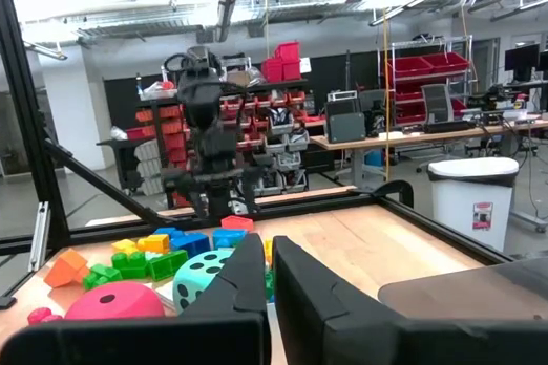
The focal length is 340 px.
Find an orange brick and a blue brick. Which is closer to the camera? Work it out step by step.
Orange brick: pixel (69, 262), depth ≈ 54.4 cm
Blue brick: pixel (195, 242), depth ≈ 61.4 cm
Comparison: 54.4 < 61.4
Closer: orange brick
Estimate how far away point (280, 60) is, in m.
2.281
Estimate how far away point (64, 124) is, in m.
5.060
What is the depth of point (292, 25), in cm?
493.4
